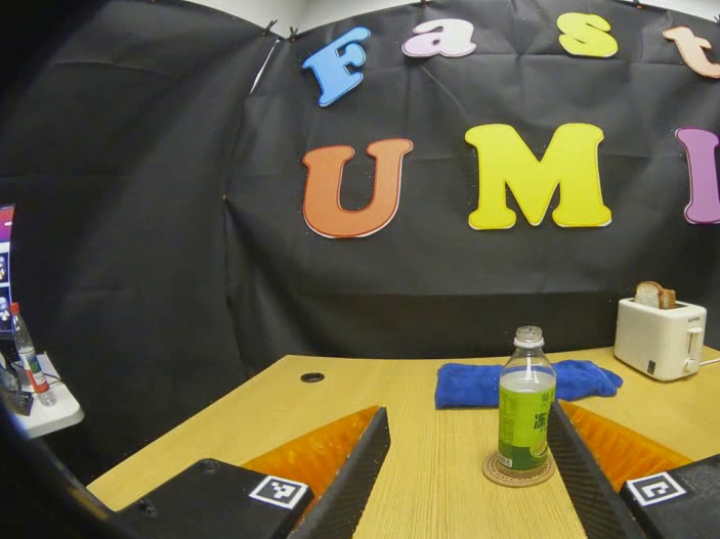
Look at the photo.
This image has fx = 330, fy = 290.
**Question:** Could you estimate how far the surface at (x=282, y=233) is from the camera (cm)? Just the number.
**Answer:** 82.2

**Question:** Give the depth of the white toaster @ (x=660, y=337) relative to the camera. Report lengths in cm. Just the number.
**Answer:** 37.3

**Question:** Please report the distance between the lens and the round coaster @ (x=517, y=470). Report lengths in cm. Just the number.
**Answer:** 25.7

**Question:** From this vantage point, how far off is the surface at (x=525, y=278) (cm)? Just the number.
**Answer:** 62.1

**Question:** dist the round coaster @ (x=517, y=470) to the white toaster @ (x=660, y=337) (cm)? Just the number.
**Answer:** 39.7

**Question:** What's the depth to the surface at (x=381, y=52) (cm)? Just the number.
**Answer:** 77.3

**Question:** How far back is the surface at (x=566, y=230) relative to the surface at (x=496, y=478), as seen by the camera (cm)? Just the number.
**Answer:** 32.3

